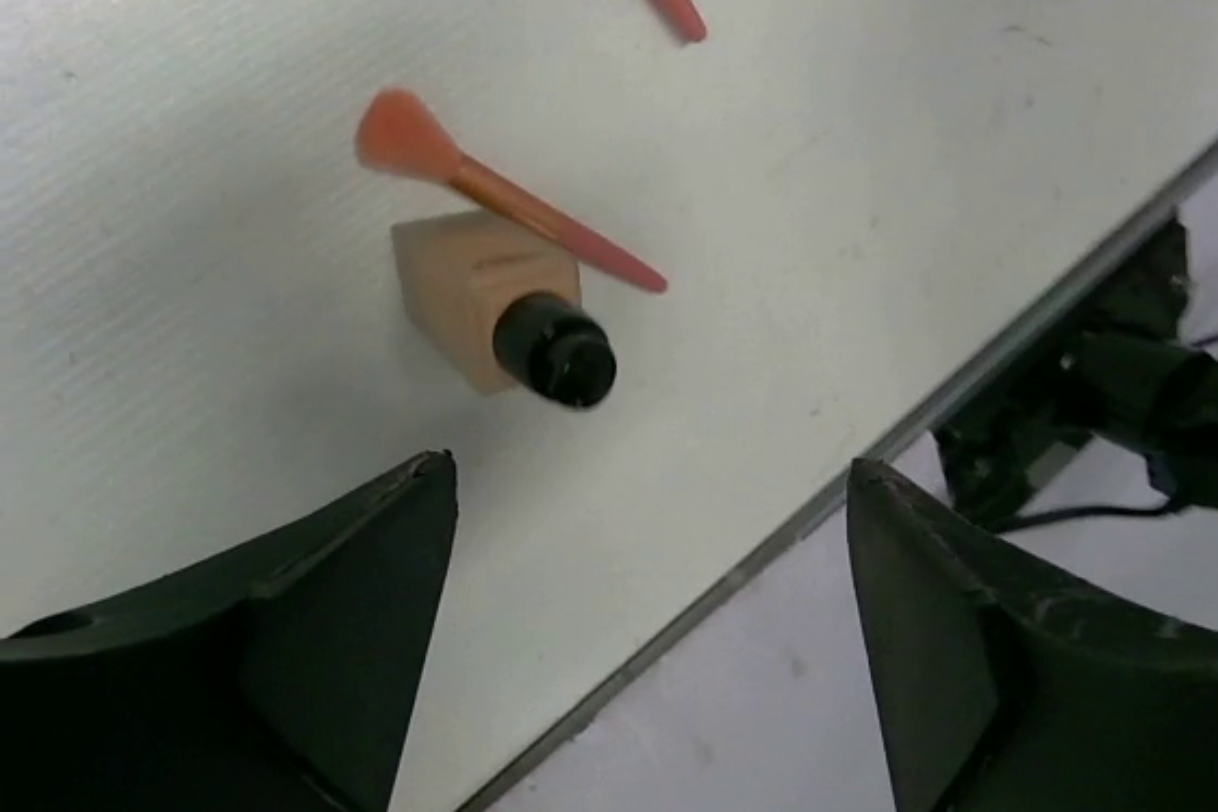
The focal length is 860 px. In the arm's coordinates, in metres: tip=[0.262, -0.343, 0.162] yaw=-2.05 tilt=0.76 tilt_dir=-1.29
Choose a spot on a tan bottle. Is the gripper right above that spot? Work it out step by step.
Tan bottle: pixel (483, 283)
Spot straight below the gripper: (481, 346)
Offset right in the image ≈ 0.004 m
Offset up in the image ≈ 0.014 m
Image right, in the arm's axes = (cos(yaw), sin(yaw)) = (cos(-2.05), sin(-2.05)) = (-0.461, -0.887)
Image up, in the arm's axes = (-sin(yaw), cos(yaw)) = (0.887, -0.461)
Move = offset right · image right + offset up · image up = 0.004 · (-0.461, -0.887) + 0.014 · (0.887, -0.461) = (0.011, -0.010) m
New position = tip + move = (0.262, -0.343) + (0.011, -0.010) = (0.273, -0.353) m
Length of the move = √(0.011² + (-0.010)²) = 0.015 m
Lined up (within 0.02 m)? 0.015 < 0.02, so yes
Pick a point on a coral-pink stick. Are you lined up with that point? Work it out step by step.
Coral-pink stick: pixel (504, 196)
Spot straight below the gripper: (481, 346)
Offset right in the image ≈ 0.034 m
Offset up in the image ≈ 0.023 m
Image right, in the arm's axes = (cos(yaw), sin(yaw)) = (cos(-2.05), sin(-2.05)) = (-0.461, -0.887)
Image up, in the arm's axes = (-sin(yaw), cos(yaw)) = (0.887, -0.461)
Move = offset right · image right + offset up · image up = 0.034 · (-0.461, -0.887) + 0.023 · (0.887, -0.461) = (0.005, -0.041) m
New position = tip + move = (0.262, -0.343) + (0.005, -0.041) = (0.267, -0.384) m
Length of the move = √(0.005² + (-0.041)²) = 0.041 m
Lined up (within 0.02 m)? 0.041 ≥ 0.02, so no
